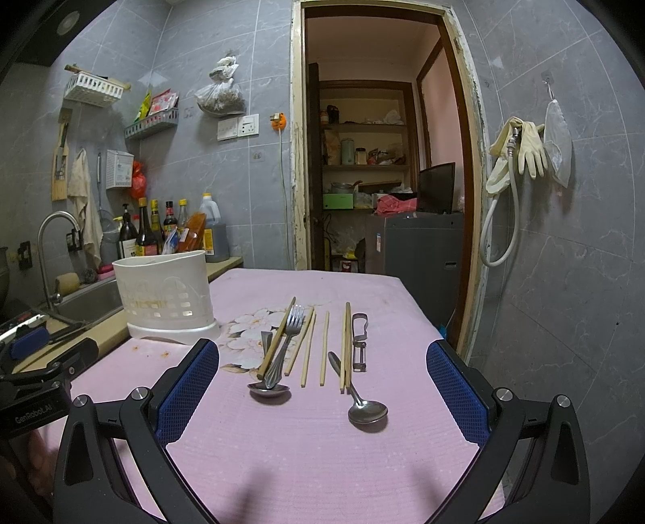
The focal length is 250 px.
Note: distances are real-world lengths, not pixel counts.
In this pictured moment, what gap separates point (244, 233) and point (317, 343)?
2.204 ft

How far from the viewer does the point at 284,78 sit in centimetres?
73.4

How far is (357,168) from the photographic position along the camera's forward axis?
200.3 cm

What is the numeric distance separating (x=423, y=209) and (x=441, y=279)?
0.529 m

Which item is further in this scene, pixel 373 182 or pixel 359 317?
pixel 373 182

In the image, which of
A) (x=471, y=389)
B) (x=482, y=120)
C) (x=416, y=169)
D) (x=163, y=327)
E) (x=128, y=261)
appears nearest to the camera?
(x=471, y=389)

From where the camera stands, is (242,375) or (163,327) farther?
(163,327)

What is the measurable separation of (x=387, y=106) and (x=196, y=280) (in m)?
2.299

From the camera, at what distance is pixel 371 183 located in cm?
199.2

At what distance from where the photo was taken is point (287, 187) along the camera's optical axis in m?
0.846

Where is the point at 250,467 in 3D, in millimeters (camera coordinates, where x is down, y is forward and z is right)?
(151, 139, -53)

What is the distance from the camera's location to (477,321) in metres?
0.888

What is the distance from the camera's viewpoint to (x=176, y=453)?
137mm

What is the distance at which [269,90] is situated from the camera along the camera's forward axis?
0.749 meters

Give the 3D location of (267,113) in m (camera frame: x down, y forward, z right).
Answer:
(-0.577, 0.775, -0.194)

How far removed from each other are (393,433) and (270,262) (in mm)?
802

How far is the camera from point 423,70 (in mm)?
1354

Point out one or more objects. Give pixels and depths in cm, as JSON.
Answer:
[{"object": "peeler", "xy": [359, 341], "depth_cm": 32.7}]
